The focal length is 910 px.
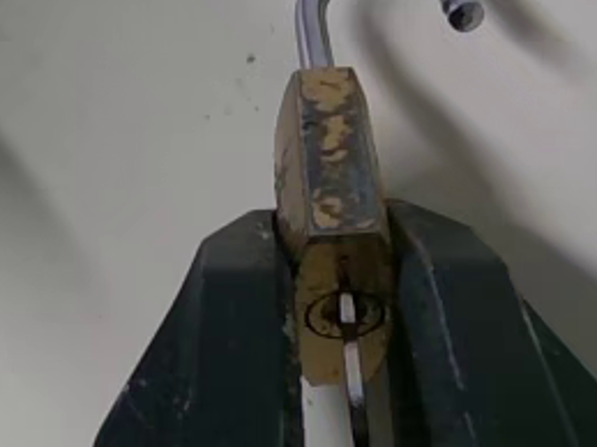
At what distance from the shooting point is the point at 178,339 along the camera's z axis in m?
0.074

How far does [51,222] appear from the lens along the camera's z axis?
5.44 inches

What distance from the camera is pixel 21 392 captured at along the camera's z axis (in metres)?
0.135

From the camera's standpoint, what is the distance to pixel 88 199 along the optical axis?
0.442 ft

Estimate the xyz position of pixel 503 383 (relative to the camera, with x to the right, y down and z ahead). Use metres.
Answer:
(0.015, 0.012, 0.069)

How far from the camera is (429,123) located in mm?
108

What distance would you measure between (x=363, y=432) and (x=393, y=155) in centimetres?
3.4

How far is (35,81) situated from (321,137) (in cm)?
7.4

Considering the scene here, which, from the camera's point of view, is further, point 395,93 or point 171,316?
point 395,93

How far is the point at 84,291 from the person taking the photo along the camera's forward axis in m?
0.132

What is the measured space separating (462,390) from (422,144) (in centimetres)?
4.5

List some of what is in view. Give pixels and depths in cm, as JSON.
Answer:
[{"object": "key", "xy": [356, 397], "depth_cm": 9.3}, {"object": "brass padlock", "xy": [326, 180], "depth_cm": 8.8}]

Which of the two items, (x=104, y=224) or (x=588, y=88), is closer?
(x=588, y=88)

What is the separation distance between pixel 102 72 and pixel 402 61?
0.167 feet

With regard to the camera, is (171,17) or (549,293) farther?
(171,17)

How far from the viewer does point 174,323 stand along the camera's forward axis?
0.076 meters

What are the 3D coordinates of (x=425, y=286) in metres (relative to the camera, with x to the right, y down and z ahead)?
(0.011, 0.005, 0.080)

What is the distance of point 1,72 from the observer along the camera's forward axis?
0.499ft
